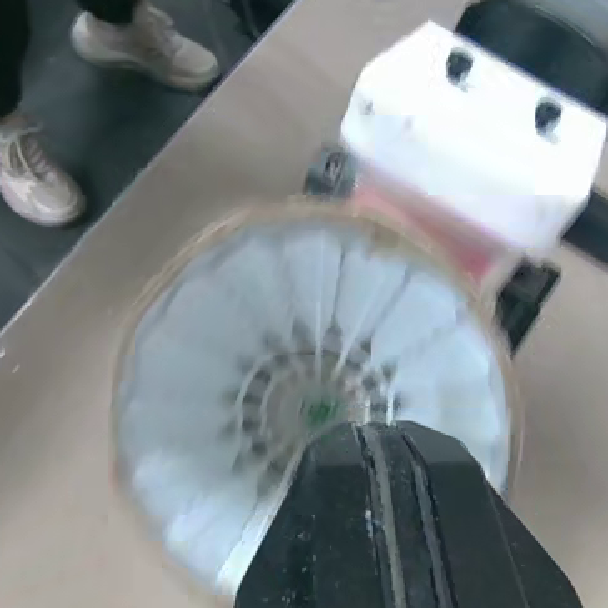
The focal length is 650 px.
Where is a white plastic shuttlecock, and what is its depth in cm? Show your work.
Pixel: (305, 322)
Opposite edges: (116, 451), (477, 312)
Apparent size = √((477 - 116)² + (451 - 312)²) = 387 px
Physical size ≈ 6.6 cm
Depth = focal length × physical size / apparent size = 650 × 6.6 / 387 = 11.1 cm
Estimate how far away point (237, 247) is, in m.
0.105
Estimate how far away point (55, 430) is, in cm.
22.5
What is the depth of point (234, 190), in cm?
27.5
